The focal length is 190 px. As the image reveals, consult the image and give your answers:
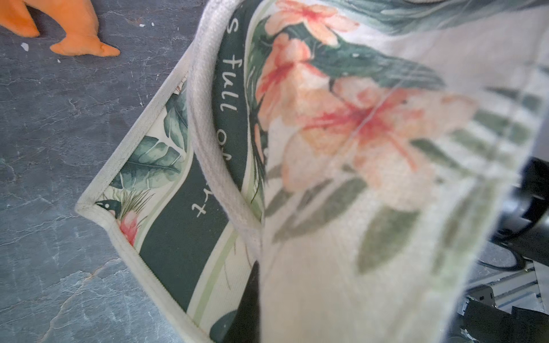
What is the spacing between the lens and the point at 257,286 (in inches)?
2.65

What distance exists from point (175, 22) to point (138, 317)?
0.379 metres

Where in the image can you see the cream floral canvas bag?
(326, 267)

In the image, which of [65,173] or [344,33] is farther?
[65,173]

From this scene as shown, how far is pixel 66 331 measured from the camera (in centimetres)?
20.4

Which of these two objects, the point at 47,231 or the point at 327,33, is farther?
the point at 47,231

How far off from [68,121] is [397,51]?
0.336 m

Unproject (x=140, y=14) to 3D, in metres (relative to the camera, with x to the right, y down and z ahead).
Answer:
(-0.194, -0.205, 0.277)

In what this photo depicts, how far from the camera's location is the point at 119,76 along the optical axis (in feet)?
0.844

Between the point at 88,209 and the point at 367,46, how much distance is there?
27.9 centimetres

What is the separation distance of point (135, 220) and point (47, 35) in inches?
10.51

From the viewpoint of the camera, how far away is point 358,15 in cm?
7.9

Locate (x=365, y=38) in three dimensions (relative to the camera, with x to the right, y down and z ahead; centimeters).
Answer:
(3.5, -4.6, 7.3)

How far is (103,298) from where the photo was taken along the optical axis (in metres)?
0.218

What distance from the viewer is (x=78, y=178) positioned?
8.94 inches

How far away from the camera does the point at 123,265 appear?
22.9 cm

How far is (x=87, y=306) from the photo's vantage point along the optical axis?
212mm

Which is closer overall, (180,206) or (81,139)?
(180,206)
